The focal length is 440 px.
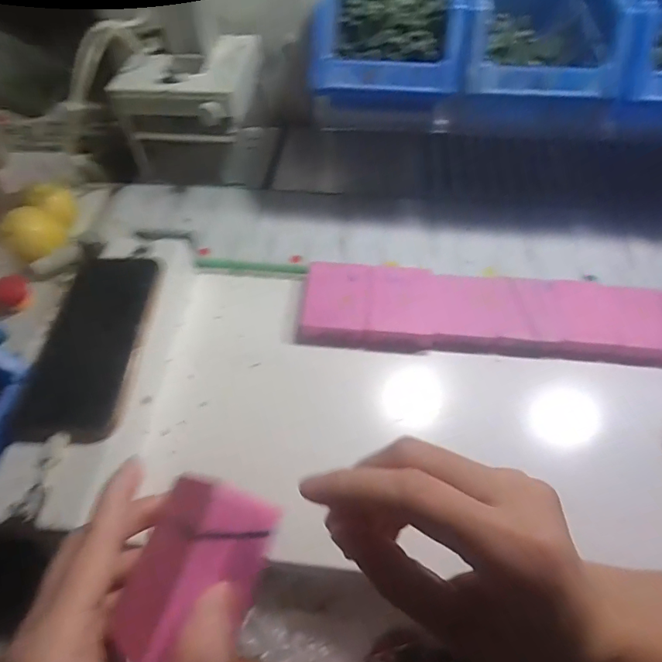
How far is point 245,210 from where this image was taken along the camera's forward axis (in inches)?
19.47

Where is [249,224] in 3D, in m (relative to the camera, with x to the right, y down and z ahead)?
(-0.088, -0.114, 0.482)

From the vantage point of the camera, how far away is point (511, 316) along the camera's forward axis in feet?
1.28

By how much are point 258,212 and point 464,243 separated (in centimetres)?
22.3

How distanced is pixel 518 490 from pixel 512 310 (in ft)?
0.89

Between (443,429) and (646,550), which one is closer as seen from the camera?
(646,550)

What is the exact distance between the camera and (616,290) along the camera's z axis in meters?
0.40

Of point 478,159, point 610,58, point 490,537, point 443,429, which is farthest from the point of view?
point 443,429

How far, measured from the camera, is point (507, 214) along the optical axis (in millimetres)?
490

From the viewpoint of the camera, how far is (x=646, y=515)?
0.79 m

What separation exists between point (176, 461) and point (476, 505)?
0.26m

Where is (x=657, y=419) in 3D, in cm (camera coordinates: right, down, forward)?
(51.6, 14.0, 70.9)

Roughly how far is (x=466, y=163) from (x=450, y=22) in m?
0.20

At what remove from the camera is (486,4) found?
14.37 inches

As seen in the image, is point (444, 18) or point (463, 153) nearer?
point (444, 18)

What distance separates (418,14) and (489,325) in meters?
0.27

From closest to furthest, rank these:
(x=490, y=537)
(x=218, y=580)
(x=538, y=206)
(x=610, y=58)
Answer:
(x=490, y=537)
(x=218, y=580)
(x=610, y=58)
(x=538, y=206)

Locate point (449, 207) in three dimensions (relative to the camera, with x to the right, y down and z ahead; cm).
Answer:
(13.0, -13.5, 49.5)

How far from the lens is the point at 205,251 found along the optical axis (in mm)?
459

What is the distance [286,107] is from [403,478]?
22.30 inches

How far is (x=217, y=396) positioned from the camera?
37.3 cm

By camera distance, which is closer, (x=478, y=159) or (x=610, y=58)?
(x=610, y=58)

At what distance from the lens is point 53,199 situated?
46.1cm
